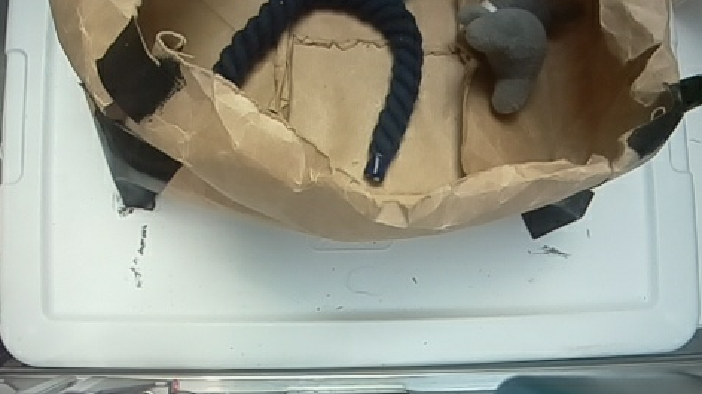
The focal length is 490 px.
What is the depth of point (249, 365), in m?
0.28
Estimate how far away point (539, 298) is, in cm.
27.9
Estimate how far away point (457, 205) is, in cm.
14.8
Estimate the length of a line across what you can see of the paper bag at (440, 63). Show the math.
Physical size ≈ 22.3 cm
Opposite edges: (72, 63), (674, 63)
Apparent size = 674 - 72 = 602 px
